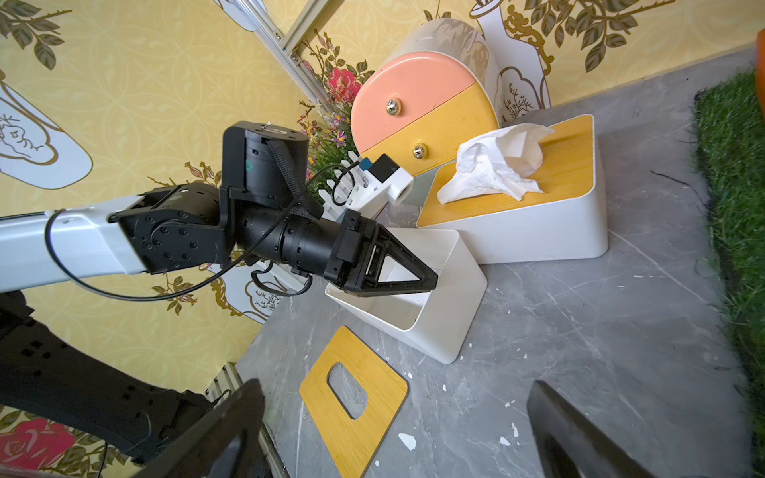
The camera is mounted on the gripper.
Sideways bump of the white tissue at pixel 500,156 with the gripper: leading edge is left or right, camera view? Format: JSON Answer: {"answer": "right"}
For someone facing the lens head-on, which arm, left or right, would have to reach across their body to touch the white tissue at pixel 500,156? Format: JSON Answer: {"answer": "right"}
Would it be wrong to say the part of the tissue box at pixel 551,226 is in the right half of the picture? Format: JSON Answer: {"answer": "no"}
